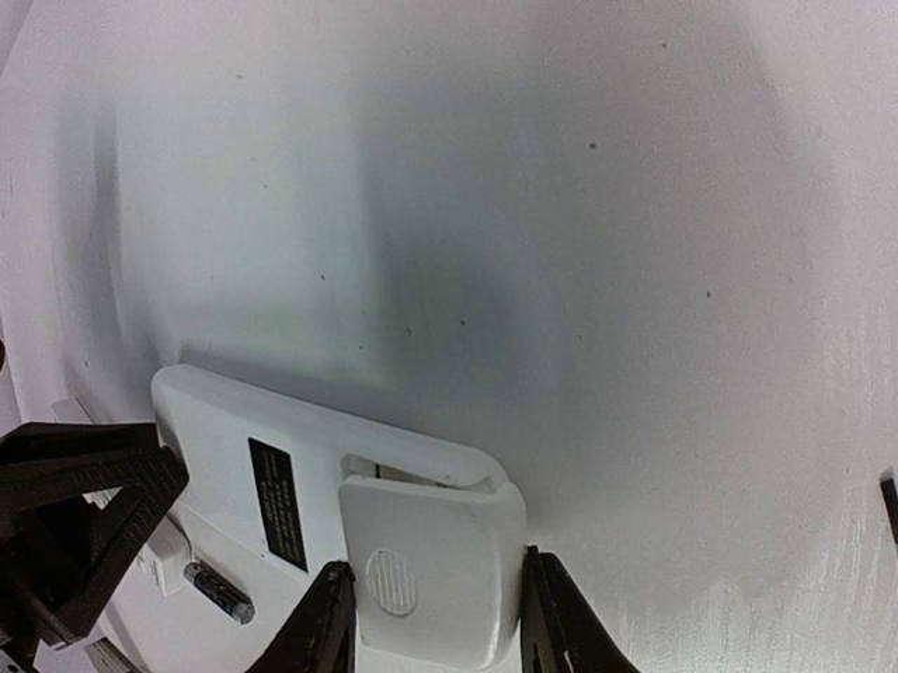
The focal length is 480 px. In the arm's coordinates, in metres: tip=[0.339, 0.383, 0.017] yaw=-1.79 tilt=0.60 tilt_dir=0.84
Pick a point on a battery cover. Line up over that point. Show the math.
Battery cover: at (421, 560)
Going straight down, the gripper lands at: (435, 583)
Gap right in the image ~ 0.002 m
Gap up in the image ~ 0.013 m
Image right, in the arm's axes = (cos(yaw), sin(yaw)) = (cos(-1.79), sin(-1.79)) = (-0.217, -0.976)
Image up, in the arm's axes = (-sin(yaw), cos(yaw)) = (0.976, -0.217)
Move = gap right * image right + gap up * image up = 0.002 * (-0.217, -0.976) + 0.013 * (0.976, -0.217) = (0.012, -0.005) m
Target = tip + move = (0.339, 0.383) + (0.012, -0.005) = (0.351, 0.378) m
Distance to move = sqrt(0.012**2 + (-0.005)**2) = 0.013 m
Already lined up (within 0.02 m)? 0.013 < 0.02, so yes
